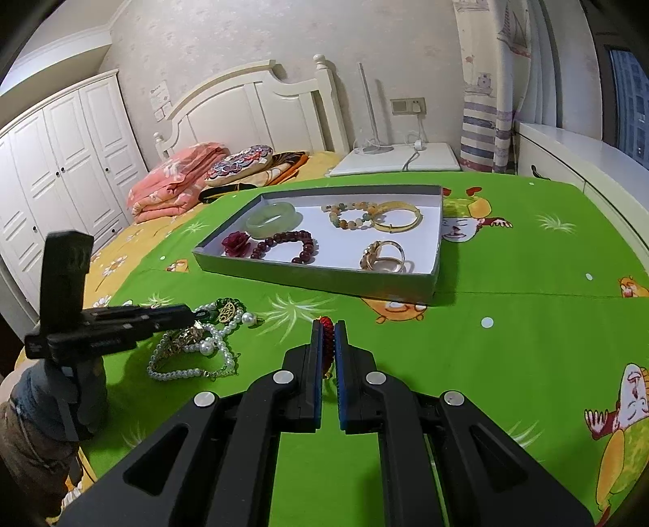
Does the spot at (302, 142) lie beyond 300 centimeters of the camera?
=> No
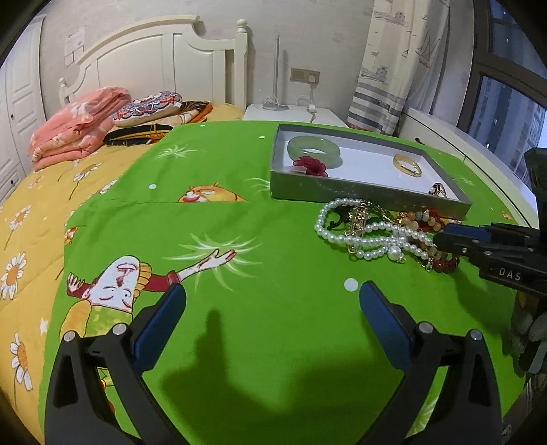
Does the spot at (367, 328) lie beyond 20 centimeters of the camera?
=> No
